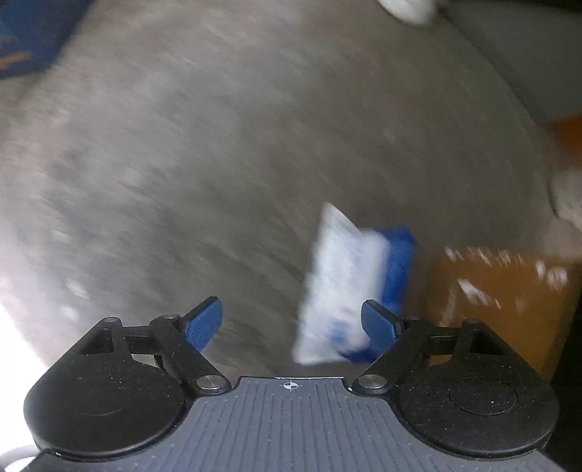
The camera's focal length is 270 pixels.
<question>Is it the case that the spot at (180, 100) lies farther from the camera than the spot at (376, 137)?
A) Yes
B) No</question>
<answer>B</answer>
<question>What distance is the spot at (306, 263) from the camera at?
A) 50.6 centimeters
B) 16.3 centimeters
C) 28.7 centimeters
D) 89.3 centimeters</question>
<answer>C</answer>
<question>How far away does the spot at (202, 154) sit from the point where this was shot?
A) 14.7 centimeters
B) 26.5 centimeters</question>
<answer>B</answer>
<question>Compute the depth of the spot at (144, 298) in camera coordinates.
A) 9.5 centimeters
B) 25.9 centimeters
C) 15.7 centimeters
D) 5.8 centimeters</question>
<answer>B</answer>
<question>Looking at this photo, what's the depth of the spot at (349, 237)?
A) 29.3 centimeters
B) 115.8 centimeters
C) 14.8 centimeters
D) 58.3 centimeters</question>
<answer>A</answer>
